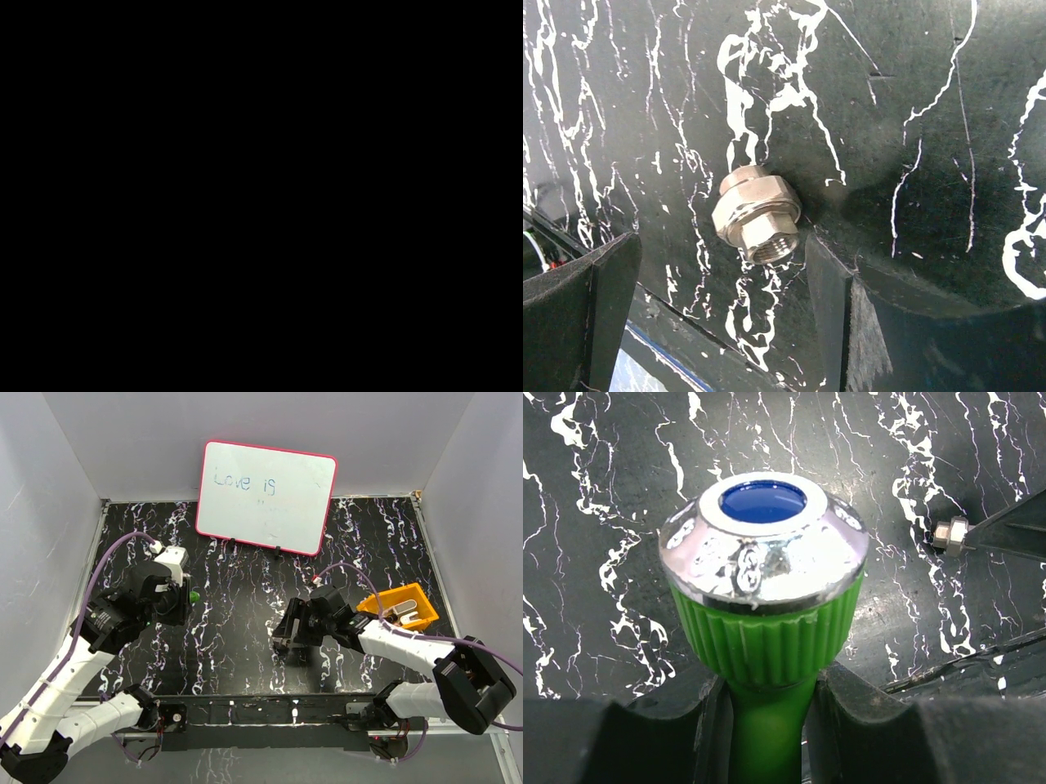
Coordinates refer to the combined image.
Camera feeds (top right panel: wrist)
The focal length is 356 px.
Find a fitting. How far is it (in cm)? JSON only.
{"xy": [758, 213], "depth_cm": 15.8}
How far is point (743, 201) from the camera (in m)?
0.16
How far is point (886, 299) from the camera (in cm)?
7.6
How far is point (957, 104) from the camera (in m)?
0.12
